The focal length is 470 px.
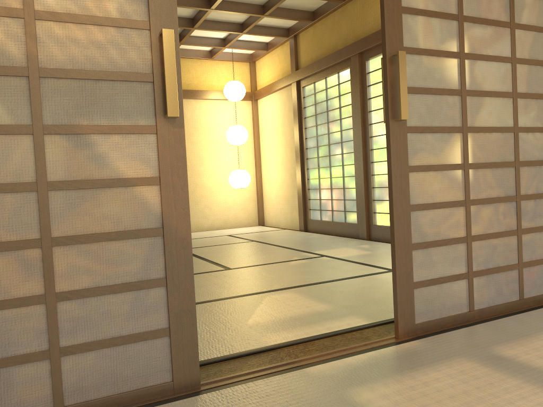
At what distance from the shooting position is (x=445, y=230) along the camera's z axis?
227 cm

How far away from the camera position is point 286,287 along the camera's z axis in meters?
3.31

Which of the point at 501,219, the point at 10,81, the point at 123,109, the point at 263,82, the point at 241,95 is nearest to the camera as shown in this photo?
the point at 10,81

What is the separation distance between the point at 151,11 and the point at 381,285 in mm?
2303

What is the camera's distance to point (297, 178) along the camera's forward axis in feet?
23.3

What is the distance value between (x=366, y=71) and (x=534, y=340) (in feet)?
13.5

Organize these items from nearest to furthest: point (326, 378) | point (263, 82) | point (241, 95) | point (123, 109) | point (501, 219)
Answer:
point (123, 109), point (326, 378), point (501, 219), point (241, 95), point (263, 82)

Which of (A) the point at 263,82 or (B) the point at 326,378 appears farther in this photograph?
(A) the point at 263,82

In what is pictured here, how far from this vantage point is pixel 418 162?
2.19m

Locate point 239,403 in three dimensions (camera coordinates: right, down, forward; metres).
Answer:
(-0.11, 0.68, 1.59)

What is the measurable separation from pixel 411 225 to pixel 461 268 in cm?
39

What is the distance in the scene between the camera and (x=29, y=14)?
147 cm

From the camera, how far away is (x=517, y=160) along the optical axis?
8.12ft

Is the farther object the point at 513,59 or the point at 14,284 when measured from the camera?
the point at 513,59

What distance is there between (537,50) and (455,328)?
1.56m

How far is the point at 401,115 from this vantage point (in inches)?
81.5

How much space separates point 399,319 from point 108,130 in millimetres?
1473

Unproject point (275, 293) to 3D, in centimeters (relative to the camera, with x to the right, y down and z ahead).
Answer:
(3, 60, 314)

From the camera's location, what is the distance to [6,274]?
1.46m

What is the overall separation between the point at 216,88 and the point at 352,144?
3145mm

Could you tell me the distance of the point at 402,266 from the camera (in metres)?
2.14

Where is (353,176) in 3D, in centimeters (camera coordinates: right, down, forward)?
(104, -34, 591)
